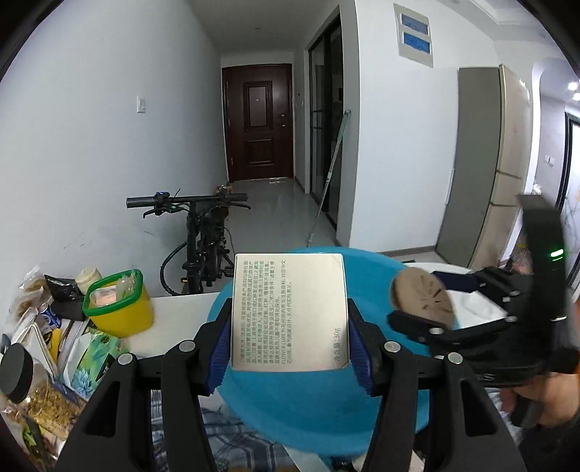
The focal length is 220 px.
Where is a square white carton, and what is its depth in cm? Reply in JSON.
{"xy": [288, 312], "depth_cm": 10.0}
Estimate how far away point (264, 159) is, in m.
3.789
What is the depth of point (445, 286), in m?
0.187
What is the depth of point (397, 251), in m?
1.790
